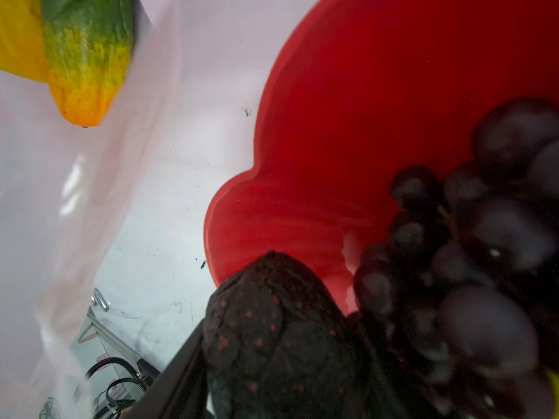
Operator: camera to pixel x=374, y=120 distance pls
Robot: 8.6 centimetres
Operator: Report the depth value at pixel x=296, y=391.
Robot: 6.2 centimetres
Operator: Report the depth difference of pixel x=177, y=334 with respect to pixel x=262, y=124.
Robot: 25.1 centimetres
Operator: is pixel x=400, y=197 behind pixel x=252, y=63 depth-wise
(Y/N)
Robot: N
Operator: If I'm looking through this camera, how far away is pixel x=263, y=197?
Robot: 10.4 centimetres
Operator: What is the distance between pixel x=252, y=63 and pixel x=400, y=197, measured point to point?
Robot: 9.7 centimetres
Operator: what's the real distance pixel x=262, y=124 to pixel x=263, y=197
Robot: 3.2 centimetres
